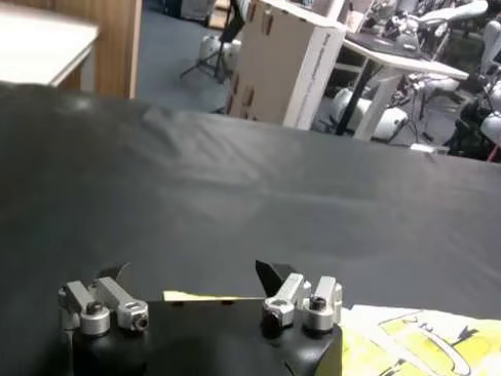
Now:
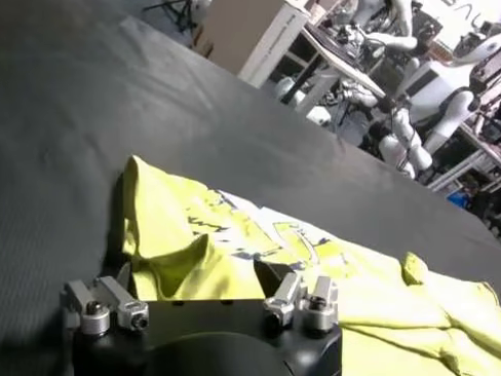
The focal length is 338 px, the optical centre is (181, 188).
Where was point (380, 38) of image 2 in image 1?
[438, 16]
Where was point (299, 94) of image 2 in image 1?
[362, 102]
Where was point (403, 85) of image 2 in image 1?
[488, 55]
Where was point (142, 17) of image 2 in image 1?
[180, 84]
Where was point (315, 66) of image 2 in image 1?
[370, 69]
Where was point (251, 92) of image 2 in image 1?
[301, 138]
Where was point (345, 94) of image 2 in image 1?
[416, 86]
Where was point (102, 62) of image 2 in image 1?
[129, 167]
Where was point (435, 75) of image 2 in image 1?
out of view
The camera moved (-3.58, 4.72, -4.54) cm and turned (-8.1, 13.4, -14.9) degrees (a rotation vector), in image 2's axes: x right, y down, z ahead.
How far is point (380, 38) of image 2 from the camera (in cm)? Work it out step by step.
Same point in image 1: (438, 16)
Lens distortion: small
Without the rotation = (438, 16) rotated by (8.1, -13.4, 14.9) degrees = (379, 42)
Disparity in y = 42 - 38 = 4 px, too small to triangulate
Estimated depth ~ 246.0 cm
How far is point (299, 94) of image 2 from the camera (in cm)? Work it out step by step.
Same point in image 1: (362, 102)
Lens distortion: small
Without the rotation = (362, 102) rotated by (8.1, -13.4, 14.9) degrees = (296, 98)
Disparity in y = 98 - 94 = 4 px, too small to triangulate
Estimated depth ~ 284.8 cm
